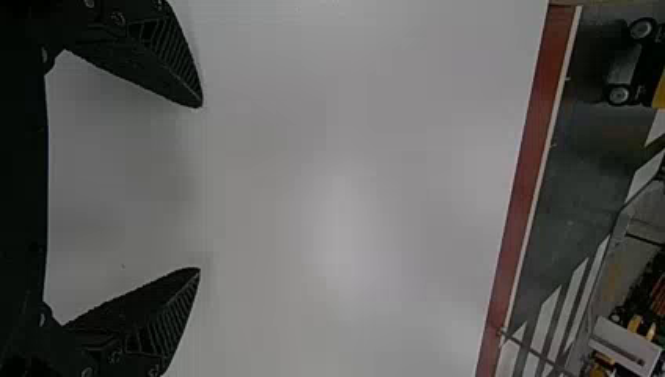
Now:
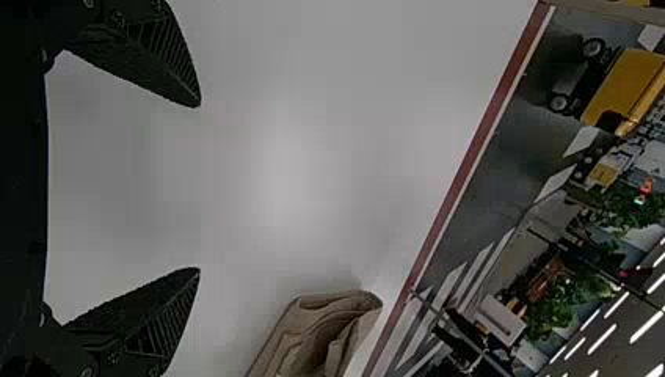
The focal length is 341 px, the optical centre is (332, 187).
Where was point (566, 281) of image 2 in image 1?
out of view
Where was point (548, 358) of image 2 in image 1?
out of view
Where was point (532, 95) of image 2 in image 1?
[585, 93]
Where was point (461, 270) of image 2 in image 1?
[557, 297]
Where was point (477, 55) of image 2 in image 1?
[478, 157]
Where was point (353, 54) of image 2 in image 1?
[321, 236]
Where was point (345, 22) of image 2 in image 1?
[301, 217]
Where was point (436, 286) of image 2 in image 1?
[532, 321]
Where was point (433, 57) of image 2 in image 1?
[422, 187]
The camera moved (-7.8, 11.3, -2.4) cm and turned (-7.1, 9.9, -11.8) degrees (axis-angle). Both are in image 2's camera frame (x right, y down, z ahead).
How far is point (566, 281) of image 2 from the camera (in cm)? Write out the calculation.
In image 1: out of view, so can't triangulate
Depth by eye: about 878.6 cm
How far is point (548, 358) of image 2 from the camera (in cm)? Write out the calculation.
In image 1: out of view, so can't triangulate
Depth by eye: about 854.6 cm
